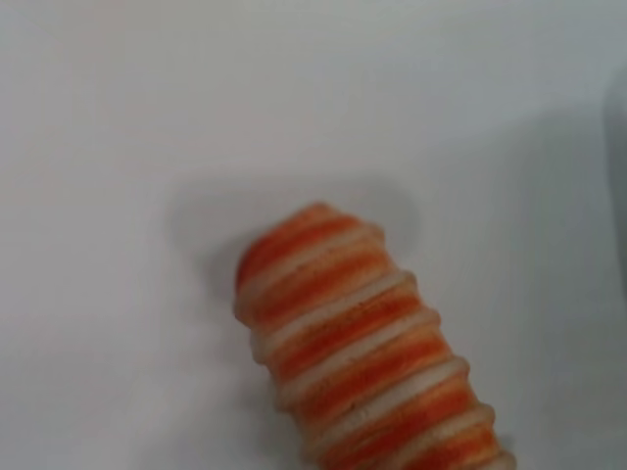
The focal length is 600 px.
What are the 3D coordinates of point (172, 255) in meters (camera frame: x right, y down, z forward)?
(-0.056, 0.007, 0.252)

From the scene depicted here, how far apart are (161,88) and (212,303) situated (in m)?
0.107

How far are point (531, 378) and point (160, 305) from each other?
0.149 m

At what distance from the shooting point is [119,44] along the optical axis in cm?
28.9

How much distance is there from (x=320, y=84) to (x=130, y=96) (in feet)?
0.290

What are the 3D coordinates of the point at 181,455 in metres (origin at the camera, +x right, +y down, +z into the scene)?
(-0.047, 0.082, 0.226)

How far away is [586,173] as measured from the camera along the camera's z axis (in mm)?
259

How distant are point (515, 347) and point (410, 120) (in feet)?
0.353

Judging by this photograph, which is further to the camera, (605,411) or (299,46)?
(299,46)

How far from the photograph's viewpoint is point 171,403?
0.232 metres

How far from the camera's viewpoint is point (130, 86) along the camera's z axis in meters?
0.281

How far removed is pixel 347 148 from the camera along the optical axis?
266 millimetres

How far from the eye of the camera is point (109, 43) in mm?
290

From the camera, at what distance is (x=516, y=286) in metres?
0.243

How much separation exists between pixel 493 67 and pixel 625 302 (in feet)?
0.390

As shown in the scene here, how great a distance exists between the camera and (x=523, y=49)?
28.1 centimetres

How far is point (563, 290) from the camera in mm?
242

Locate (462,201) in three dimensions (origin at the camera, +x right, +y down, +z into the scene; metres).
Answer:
(0.067, -0.016, 0.256)

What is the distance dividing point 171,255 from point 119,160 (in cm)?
5.2

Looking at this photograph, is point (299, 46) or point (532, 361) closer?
point (532, 361)
